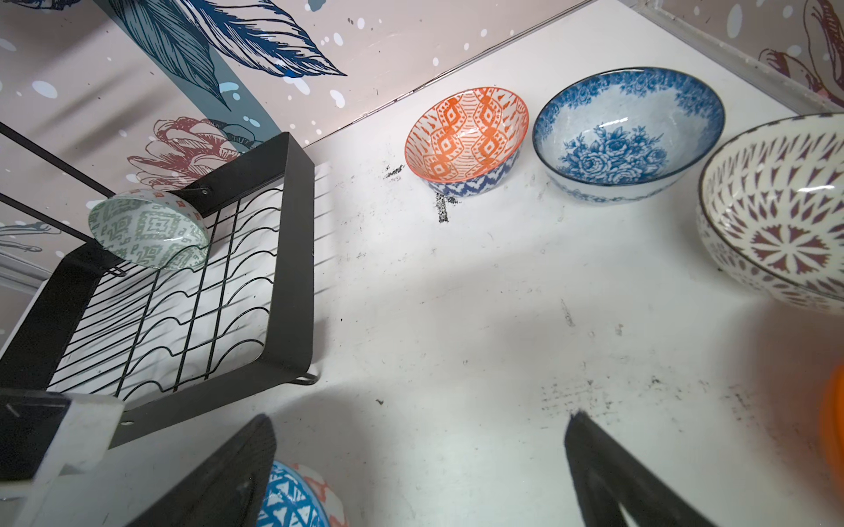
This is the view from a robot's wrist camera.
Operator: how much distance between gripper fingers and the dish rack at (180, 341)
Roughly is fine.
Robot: 0.35 meters away.
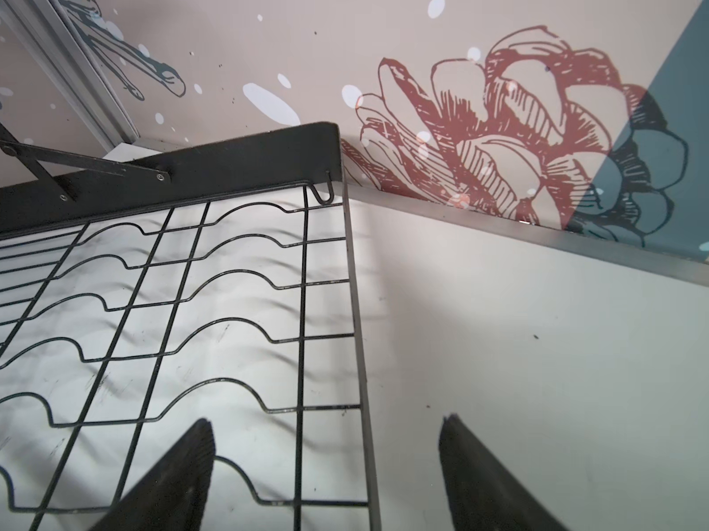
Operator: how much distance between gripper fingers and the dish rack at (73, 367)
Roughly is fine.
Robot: 0.20 meters away.
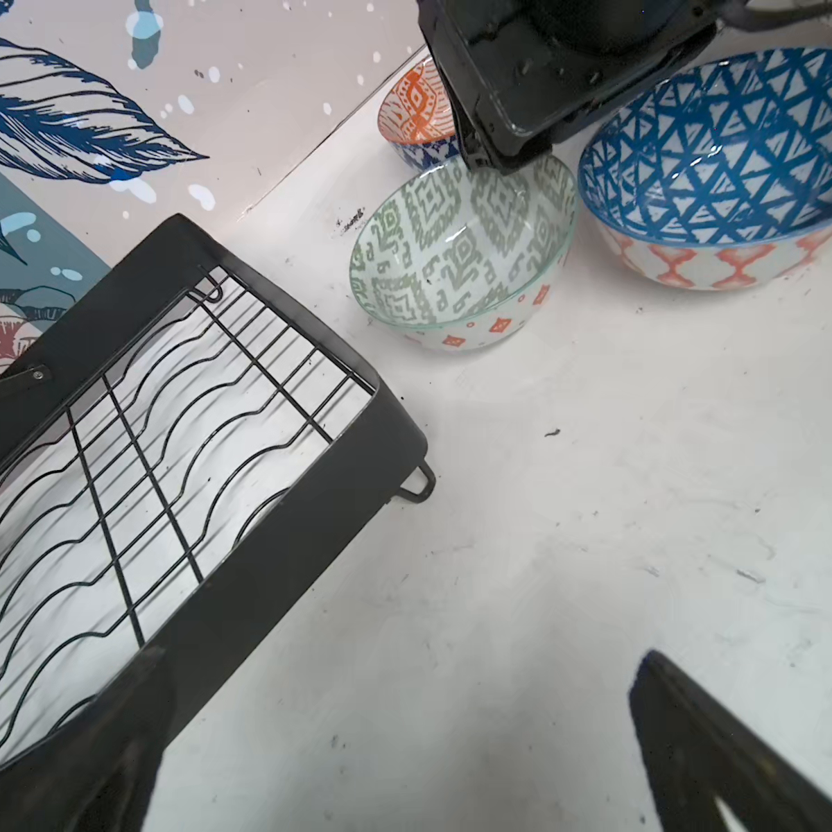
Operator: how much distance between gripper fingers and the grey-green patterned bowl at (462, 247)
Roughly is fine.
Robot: 0.25 meters away.
